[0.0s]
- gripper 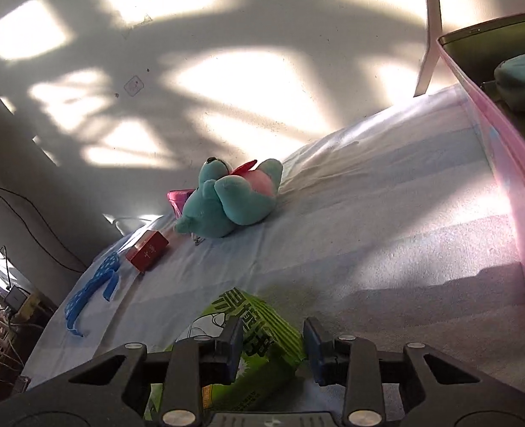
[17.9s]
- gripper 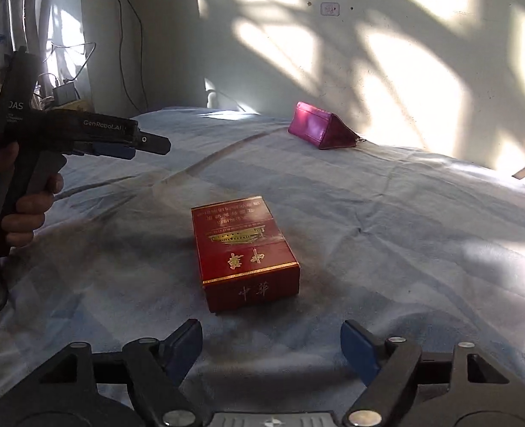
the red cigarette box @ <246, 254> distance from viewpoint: 0.166 m
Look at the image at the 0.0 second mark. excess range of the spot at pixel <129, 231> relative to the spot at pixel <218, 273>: 0.386 m
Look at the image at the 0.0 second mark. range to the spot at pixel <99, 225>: 0.672 m
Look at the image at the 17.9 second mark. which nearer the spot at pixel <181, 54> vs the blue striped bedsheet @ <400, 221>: the blue striped bedsheet @ <400, 221>
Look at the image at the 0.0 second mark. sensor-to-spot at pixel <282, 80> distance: 0.382 m
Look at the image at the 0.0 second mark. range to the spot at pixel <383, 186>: 0.230 m
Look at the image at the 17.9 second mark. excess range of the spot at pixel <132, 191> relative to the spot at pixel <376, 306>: 0.149 m
